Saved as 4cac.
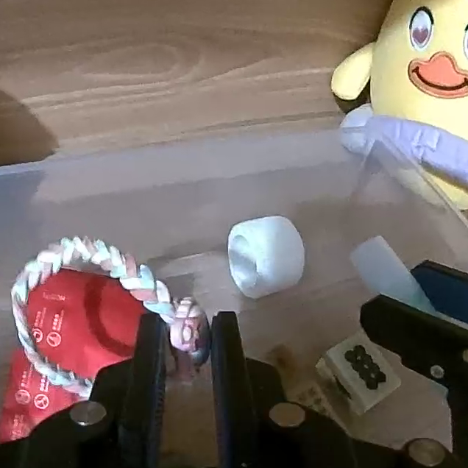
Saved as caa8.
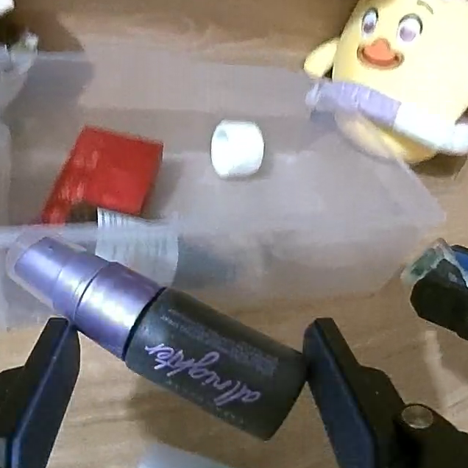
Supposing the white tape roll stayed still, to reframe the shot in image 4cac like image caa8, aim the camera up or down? Down.
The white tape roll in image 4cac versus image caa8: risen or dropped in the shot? Dropped.
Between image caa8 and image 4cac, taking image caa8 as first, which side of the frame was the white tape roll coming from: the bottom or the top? The top.
